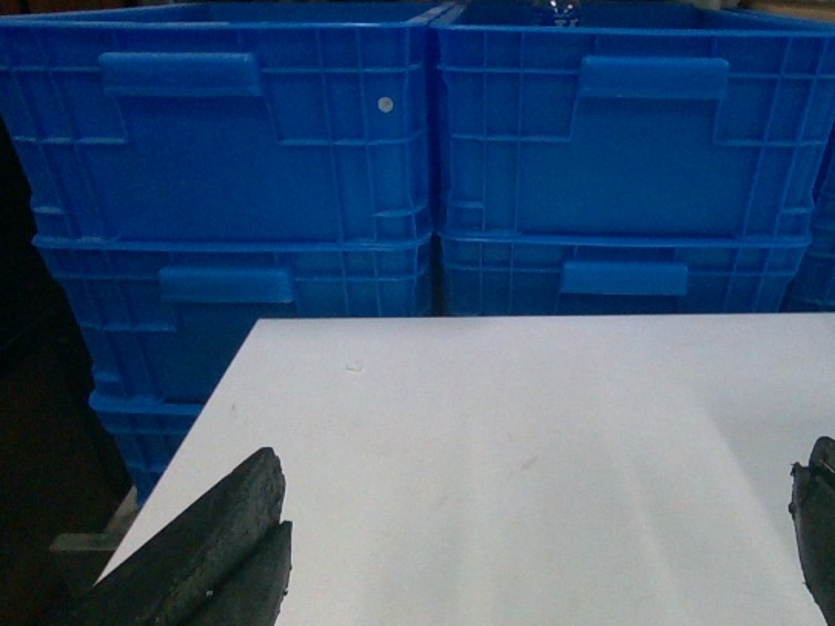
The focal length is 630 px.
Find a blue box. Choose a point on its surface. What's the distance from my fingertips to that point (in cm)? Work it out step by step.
Where the fingertips would meet: pixel (545, 473), depth ~ 10.0 cm
Blue box: pixel (191, 121), depth ~ 43.0 cm
Ahead = object depth - fingertip depth = 43.0 - 10.0 = 33.0 cm
Right of the fingertips ~ -21.7 cm
Down from the fingertips ~ -17.0 cm
Straight-line distance = sqrt(ahead**2 + right**2 + down**2) = sqrt(33.0**2 + (-21.7)**2 + (-17.0)**2) = 43.0 cm
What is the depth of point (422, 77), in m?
0.450
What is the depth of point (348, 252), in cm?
48.8
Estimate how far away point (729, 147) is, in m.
0.479
